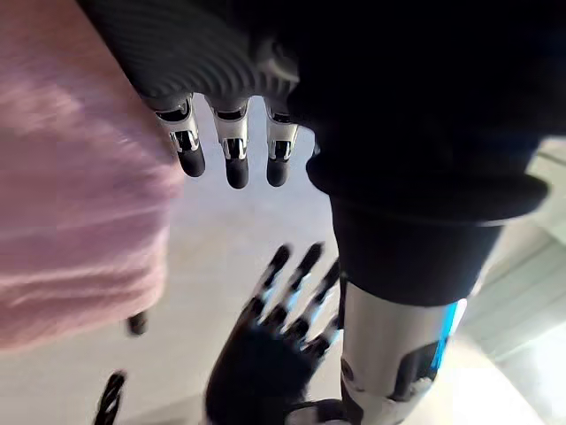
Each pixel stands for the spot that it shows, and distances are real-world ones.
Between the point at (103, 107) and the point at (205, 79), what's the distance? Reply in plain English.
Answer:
That's roughly 9.5 centimeters.
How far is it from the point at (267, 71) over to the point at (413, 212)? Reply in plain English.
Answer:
roughly 5.6 centimeters
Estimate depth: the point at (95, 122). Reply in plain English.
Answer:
14.7 centimeters, roughly.
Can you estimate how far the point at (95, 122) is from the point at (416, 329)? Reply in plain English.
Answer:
About 18.0 centimeters apart.
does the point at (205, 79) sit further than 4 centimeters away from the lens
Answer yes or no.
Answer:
yes
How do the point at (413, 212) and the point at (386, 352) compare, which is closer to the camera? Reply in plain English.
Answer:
The point at (413, 212) is closer to the camera.
